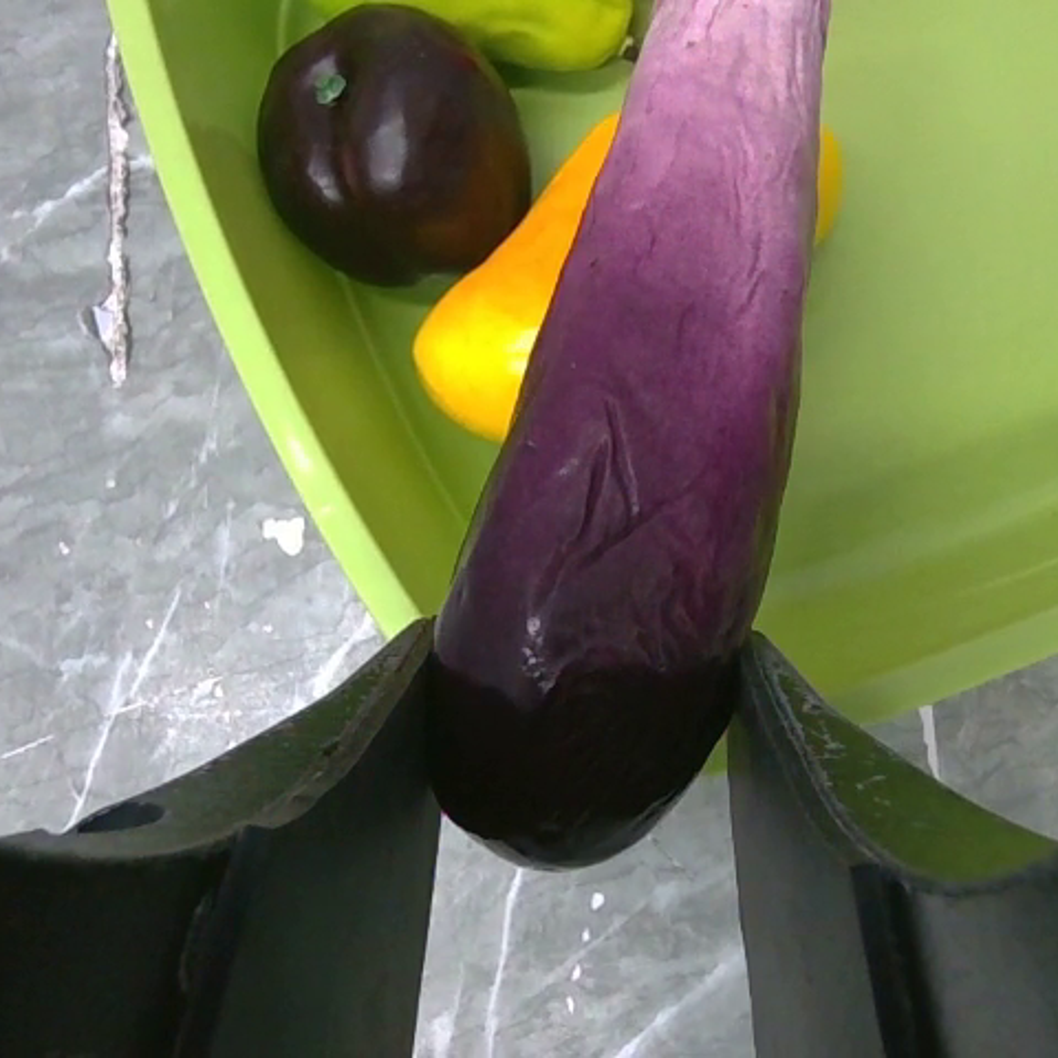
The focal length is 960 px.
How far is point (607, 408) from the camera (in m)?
0.123
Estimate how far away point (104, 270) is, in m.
0.274
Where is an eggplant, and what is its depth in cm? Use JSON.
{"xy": [389, 126], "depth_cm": 21.0}
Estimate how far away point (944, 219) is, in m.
0.273
